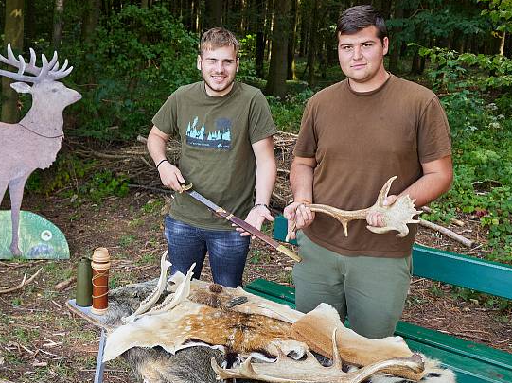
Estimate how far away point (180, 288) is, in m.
2.61
